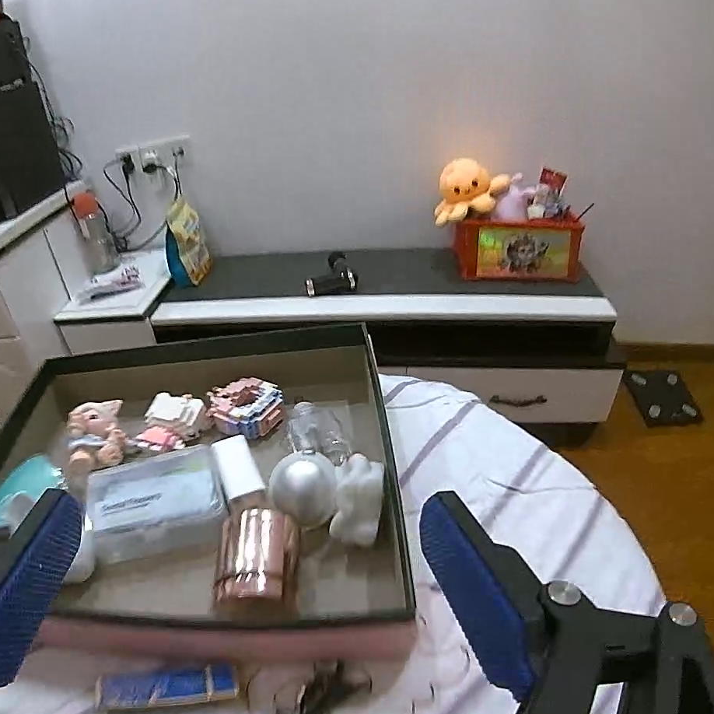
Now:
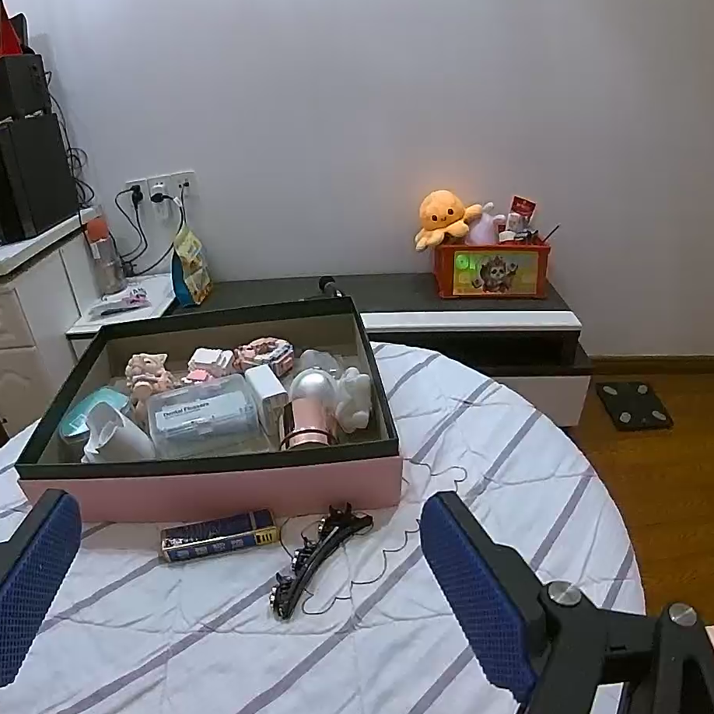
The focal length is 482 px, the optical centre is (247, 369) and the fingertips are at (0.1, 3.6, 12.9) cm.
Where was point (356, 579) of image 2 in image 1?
out of view
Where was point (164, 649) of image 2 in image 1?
out of view
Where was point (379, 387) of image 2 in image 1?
[391, 478]
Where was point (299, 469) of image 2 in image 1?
[269, 634]
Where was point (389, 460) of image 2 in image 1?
[397, 626]
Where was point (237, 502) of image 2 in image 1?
[191, 653]
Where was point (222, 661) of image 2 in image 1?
out of view
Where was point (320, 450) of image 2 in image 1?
[297, 618]
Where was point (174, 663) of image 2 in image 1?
out of view
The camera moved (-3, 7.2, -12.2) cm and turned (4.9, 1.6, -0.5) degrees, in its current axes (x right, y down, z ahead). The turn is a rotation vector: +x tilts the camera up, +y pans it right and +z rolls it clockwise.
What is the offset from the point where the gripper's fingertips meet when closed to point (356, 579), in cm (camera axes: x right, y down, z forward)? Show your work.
In image 1: out of view, so can't triangulate
Depth ≈ 27.1 cm
Right of the camera ≈ 6.7 cm
Down from the camera ≈ 13.0 cm
Offset = (right, down, depth) − fingertips = (6.7, 13.0, 27.1) − (0.1, 3.6, 12.9) = (6.6, 9.4, 14.2) cm
Would the fingertips close on that exact spot? no
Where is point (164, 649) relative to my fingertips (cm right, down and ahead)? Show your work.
In image 1: out of view, so can't triangulate
Depth ≈ 24.7 cm
Right of the camera ≈ -4.9 cm
Down from the camera ≈ 16.6 cm
Offset = (right, down, depth) − fingertips = (-4.9, 16.6, 24.7) − (0.1, 3.6, 12.9) = (-5.0, 13.0, 11.8) cm
Would the fingertips close on that exact spot? no
